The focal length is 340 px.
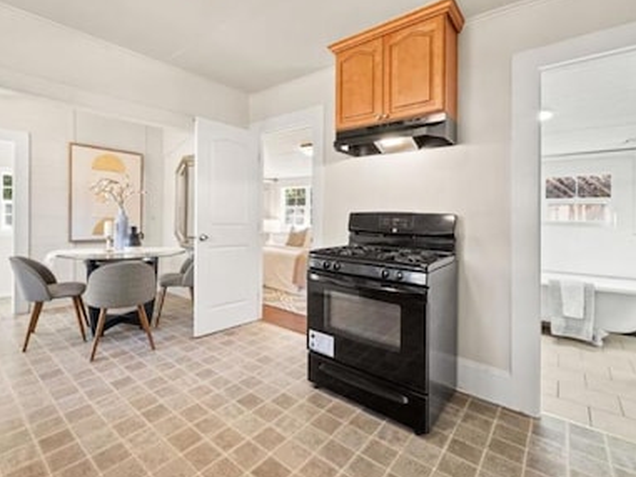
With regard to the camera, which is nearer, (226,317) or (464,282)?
(464,282)

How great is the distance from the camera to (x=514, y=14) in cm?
213

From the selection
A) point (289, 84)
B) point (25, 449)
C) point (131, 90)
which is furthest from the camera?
point (289, 84)

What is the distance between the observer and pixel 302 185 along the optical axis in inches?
309

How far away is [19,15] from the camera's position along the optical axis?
189 centimetres

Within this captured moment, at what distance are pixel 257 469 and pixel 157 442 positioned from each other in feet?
1.79

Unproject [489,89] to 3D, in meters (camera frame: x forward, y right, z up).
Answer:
(2.24, 1.07, 0.98)

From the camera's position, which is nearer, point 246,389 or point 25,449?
point 25,449

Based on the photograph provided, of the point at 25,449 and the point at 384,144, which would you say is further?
the point at 384,144

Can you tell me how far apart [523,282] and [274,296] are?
3.24 m

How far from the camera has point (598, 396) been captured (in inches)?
102

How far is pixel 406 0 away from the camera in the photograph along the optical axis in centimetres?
205

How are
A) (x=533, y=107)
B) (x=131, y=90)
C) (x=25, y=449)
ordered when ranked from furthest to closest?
(x=131, y=90) → (x=533, y=107) → (x=25, y=449)

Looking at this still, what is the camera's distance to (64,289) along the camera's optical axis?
115 inches

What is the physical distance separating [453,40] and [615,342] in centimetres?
314

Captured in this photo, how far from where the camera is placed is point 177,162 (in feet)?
15.7

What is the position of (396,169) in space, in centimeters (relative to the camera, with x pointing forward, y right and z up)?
(264, 56, 55)

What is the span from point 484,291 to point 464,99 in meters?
1.26

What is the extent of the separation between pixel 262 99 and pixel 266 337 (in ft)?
7.95

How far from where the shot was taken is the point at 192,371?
98.9 inches

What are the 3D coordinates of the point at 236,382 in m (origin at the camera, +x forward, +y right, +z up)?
(2.39, -0.59, -0.96)

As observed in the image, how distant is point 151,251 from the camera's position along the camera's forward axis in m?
3.48

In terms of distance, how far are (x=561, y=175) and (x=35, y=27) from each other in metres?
5.83
